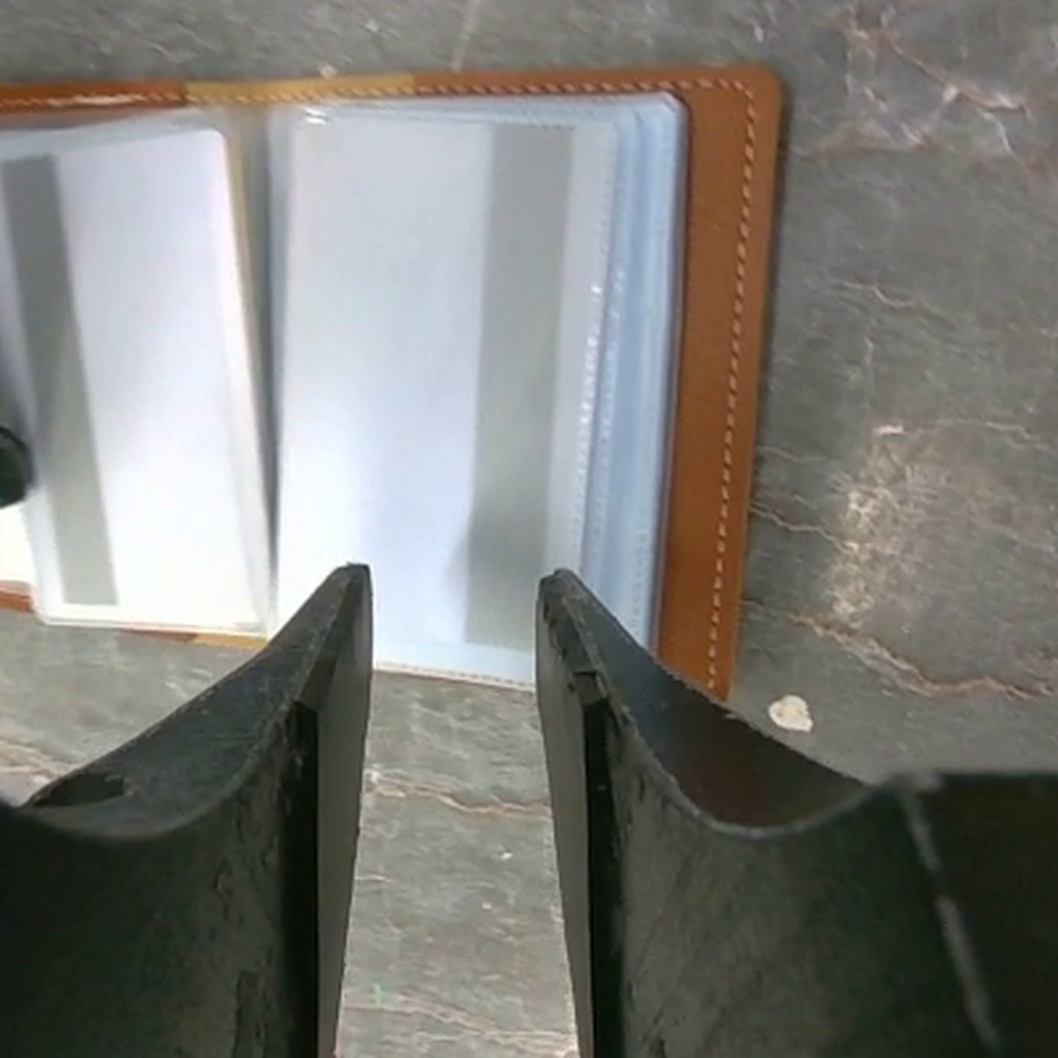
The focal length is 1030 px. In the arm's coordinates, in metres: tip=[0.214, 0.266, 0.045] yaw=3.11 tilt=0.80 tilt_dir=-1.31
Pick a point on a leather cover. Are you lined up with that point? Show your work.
Leather cover: pixel (728, 101)
Where the gripper would land if lowered straight down: (493, 559)
Offset right in the picture ~ 0.037 m
Offset up in the picture ~ 0.073 m
Picture right, in the arm's axes = (cos(yaw), sin(yaw)) = (cos(3.11), sin(3.11)) = (-1.000, 0.032)
Picture up, in the arm's axes = (-sin(yaw), cos(yaw)) = (-0.032, -1.000)
Move = offset right * picture right + offset up * picture up = 0.037 * (-1.000, 0.032) + 0.073 * (-0.032, -1.000) = (-0.039, -0.072) m
Target = tip + move = (0.214, 0.266) + (-0.039, -0.072) = (0.175, 0.194) m
Length of the move = sqrt((-0.039)**2 + (-0.072)**2) = 0.082 m
Lined up (within 0.02 m)? 0.082 >= 0.02, so no
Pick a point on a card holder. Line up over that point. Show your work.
Card holder: pixel (636, 507)
Where the gripper would land if lowered straight down: (493, 559)
Offset right in the picture ~ 0.024 m
Offset up in the picture ~ 0.010 m
Picture right, in the arm's axes = (cos(yaw), sin(yaw)) = (cos(3.11), sin(3.11)) = (-1.000, 0.032)
Picture up, in the arm's axes = (-sin(yaw), cos(yaw)) = (-0.032, -1.000)
Move = offset right * picture right + offset up * picture up = 0.024 * (-1.000, 0.032) + 0.010 * (-0.032, -1.000) = (-0.024, -0.009) m
Target = tip + move = (0.214, 0.266) + (-0.024, -0.009) = (0.190, 0.257) m
Length of the move = sqrt((-0.024)**2 + (-0.009)**2) = 0.026 m
Lined up before moving (within 0.02 m)? 0.026 >= 0.02, so no
